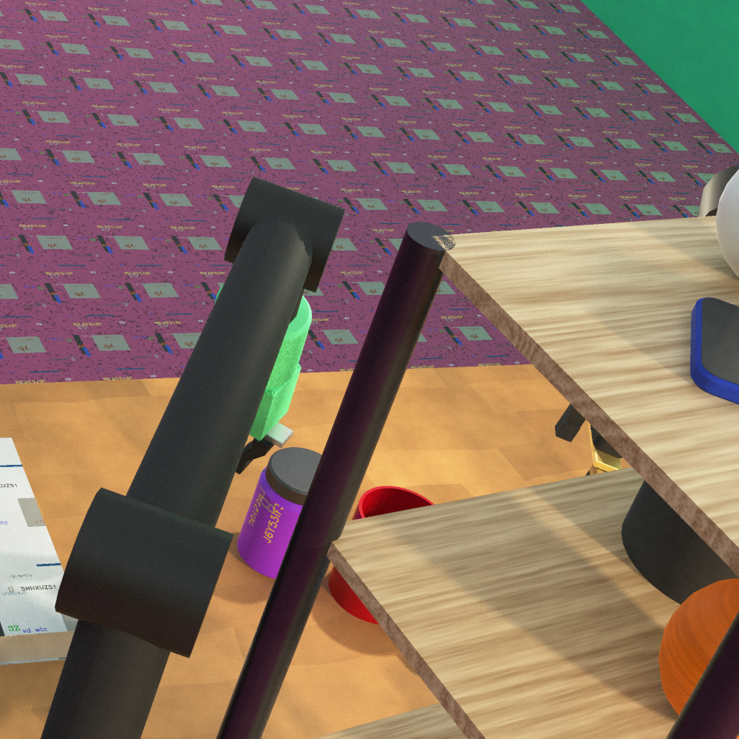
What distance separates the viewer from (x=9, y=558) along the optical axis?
1.42m

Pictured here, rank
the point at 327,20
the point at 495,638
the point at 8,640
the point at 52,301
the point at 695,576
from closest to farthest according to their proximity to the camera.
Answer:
the point at 495,638 < the point at 695,576 < the point at 8,640 < the point at 52,301 < the point at 327,20

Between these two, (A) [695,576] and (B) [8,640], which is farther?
(B) [8,640]

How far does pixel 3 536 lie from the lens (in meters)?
1.44

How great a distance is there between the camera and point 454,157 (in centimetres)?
446.5

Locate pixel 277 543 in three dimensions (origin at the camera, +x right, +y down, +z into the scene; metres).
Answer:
(-0.079, 0.150, 1.517)

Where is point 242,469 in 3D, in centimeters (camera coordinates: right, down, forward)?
(-10.3, 8.1, 141.7)

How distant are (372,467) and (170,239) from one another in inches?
81.37

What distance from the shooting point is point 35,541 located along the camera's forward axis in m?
1.44

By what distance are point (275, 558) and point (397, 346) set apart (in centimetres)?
80.2

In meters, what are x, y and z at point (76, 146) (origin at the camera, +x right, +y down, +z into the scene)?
(-0.651, -0.495, 3.912)

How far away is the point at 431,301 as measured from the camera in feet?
2.44

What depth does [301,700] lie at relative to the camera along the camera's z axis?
1.43 m

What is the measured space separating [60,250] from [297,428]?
1.91 m

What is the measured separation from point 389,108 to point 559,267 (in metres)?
3.90

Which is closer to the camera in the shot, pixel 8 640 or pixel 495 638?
pixel 495 638

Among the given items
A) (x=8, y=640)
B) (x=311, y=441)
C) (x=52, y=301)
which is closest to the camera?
(x=8, y=640)

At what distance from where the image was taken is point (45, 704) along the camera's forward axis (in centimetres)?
134.6

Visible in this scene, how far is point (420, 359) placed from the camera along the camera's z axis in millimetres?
3634

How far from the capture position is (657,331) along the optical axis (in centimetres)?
72.4

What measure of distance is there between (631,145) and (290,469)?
139.19 inches

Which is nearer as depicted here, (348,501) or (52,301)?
(348,501)

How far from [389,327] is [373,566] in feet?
0.41
